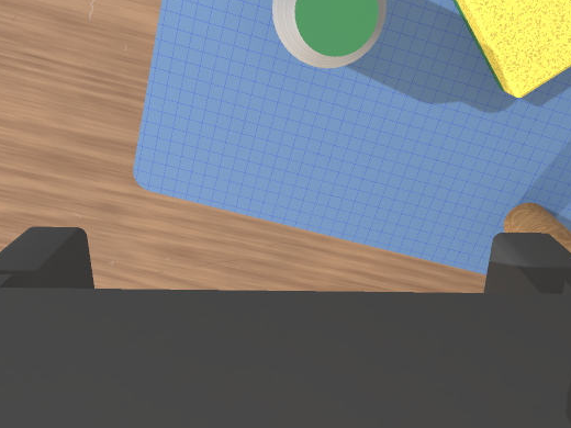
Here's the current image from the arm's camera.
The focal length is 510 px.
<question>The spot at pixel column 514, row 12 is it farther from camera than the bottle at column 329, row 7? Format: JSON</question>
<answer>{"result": true}</answer>
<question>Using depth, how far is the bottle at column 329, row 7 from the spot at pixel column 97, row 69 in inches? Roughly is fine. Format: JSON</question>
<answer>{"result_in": 7}</answer>
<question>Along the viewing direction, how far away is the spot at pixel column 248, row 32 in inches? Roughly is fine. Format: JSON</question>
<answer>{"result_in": 11}</answer>
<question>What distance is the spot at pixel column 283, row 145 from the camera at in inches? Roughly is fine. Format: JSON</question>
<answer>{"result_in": 12}</answer>
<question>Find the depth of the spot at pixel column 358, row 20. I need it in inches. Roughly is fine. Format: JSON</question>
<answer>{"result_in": 7}</answer>
